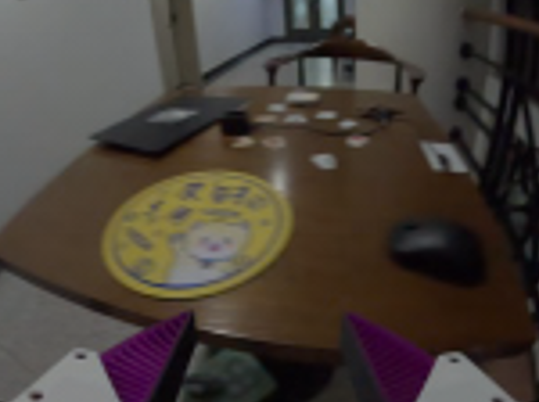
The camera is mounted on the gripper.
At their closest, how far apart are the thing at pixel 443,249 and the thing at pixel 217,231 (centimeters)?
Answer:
10.4
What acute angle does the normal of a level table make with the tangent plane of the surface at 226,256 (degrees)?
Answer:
90
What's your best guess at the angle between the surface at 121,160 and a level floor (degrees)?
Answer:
0
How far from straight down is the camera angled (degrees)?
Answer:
55
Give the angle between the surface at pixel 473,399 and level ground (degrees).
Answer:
30
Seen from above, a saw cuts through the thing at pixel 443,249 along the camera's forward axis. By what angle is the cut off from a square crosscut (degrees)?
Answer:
23
